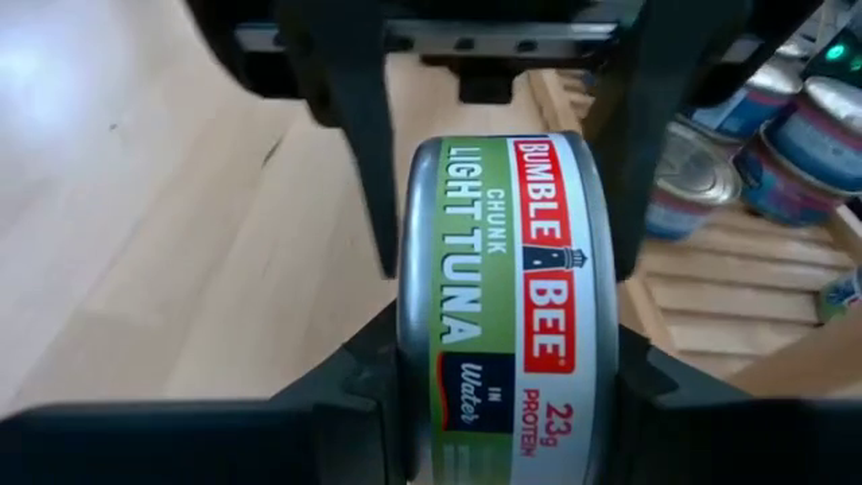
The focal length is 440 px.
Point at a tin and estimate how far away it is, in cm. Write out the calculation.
Position in the image: (507, 284)
Opposite edges: (398, 310), (615, 307)
Size in pixels = √((615 − 398)² + (310 − 307)²) = 217 px
Actual size ≈ 3.9 cm
Depth = focal length × actual size ÷ size in pixels = 440 × 3.9 ÷ 217 = 7.9 cm
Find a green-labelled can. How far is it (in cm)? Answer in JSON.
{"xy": [839, 297], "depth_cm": 28.7}
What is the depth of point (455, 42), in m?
0.139
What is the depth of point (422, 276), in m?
0.082
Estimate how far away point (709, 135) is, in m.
0.326
